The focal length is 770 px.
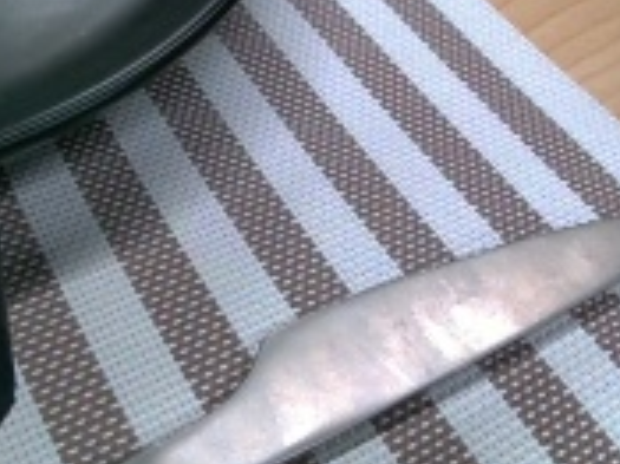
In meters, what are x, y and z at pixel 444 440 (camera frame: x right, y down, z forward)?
(0.022, 0.034, 0.128)

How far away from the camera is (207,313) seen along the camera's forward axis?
13.7 centimetres

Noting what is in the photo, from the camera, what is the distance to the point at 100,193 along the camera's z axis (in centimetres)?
15.0

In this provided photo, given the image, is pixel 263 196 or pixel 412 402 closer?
pixel 412 402

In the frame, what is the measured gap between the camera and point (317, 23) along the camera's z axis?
18.8 centimetres

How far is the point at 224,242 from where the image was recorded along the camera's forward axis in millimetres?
146

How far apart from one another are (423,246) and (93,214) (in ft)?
0.209

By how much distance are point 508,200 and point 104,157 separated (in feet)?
0.274

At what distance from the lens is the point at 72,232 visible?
0.144 metres

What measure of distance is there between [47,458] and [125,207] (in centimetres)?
5.0

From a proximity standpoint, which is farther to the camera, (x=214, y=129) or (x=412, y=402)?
(x=214, y=129)

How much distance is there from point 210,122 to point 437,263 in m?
0.057

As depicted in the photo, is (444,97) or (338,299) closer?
(338,299)

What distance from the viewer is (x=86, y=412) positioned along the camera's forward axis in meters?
0.124

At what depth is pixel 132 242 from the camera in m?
0.144

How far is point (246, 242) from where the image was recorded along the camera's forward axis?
147 millimetres

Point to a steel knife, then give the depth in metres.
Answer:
[412,355], 0.130 metres

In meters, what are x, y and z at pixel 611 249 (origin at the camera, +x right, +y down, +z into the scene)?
(0.059, 0.003, 0.150)
